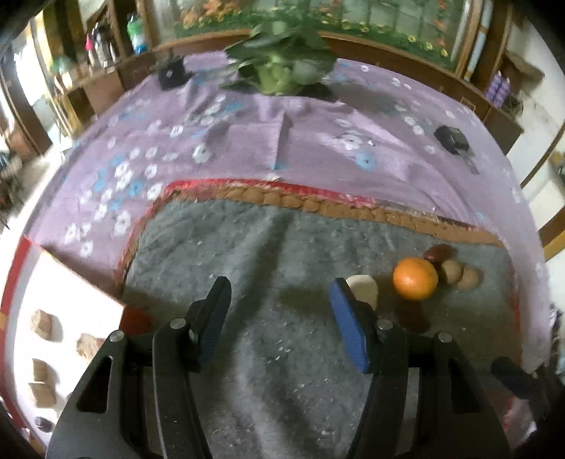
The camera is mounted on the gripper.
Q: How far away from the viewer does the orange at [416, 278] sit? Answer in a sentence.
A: In this image, the depth of the orange at [416, 278] is roughly 11.8 cm.
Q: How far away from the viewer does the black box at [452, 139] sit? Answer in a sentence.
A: In this image, the depth of the black box at [452, 139] is roughly 22.0 cm.
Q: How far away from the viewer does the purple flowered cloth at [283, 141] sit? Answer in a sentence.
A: In this image, the depth of the purple flowered cloth at [283, 141] is roughly 21.6 cm.
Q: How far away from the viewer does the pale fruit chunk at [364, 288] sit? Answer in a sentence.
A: In this image, the depth of the pale fruit chunk at [364, 288] is roughly 12.5 cm.
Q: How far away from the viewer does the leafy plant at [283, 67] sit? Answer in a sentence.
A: In this image, the depth of the leafy plant at [283, 67] is roughly 22.5 cm.
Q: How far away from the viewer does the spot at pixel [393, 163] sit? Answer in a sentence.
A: In this image, the depth of the spot at pixel [393, 163] is roughly 19.6 cm.
